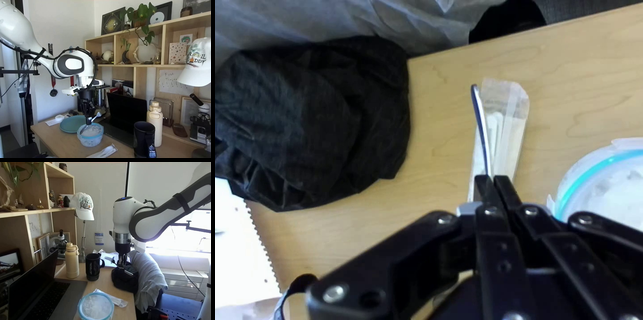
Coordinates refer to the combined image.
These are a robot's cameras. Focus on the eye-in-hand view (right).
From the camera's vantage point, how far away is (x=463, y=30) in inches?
13.74

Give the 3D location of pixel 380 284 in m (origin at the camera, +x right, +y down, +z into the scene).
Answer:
(-0.013, 0.034, 0.089)

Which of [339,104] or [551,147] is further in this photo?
[551,147]

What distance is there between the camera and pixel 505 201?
14.2 centimetres

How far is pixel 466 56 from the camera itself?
1.166ft

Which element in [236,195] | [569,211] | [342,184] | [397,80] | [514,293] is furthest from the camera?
[236,195]

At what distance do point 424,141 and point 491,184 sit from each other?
24.0cm

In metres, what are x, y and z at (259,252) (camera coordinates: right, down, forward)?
(-0.249, 0.137, 0.484)

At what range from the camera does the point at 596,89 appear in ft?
1.113

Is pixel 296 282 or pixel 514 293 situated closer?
pixel 514 293

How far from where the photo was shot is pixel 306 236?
0.468 meters

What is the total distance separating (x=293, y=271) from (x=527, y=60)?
1.431ft

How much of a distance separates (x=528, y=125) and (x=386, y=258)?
0.989 ft

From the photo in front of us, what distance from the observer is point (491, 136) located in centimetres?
37.0

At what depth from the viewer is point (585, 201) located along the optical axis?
0.991 feet

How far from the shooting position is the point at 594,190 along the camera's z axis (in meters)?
0.297

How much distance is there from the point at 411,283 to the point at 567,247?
4.9cm

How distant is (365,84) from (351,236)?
0.719 ft

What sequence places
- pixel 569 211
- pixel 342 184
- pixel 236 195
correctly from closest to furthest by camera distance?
pixel 569 211 < pixel 342 184 < pixel 236 195

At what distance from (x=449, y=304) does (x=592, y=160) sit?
0.263 meters

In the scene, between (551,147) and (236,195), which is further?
(236,195)

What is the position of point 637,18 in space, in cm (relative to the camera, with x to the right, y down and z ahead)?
(20.0, -13.7, 31.3)

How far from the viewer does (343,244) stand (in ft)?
1.508
